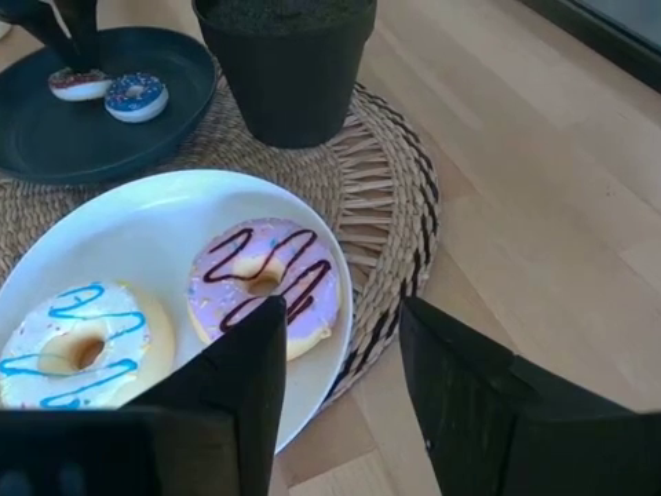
[request] Determine whether the black plate at [54, 141] is positioned to the right of the gripper in the frame.
[reply] no
[request] Tell me the sideways distance I'd have to cover to line up with the white plate at [164, 222].
[reply] left: 10.5 centimetres
[request] What's the depth of the white plate at [164, 222] in this frame?
[reply] 29.6 centimetres
[request] What vertical correction in the tool frame aligns the tool tip with the black plate at [54, 141]?
[reply] up: 0.9 centimetres
[request] How far does the arm still need to advance before the fingertips are even with the black plate at [54, 141]?
[reply] 26.1 centimetres
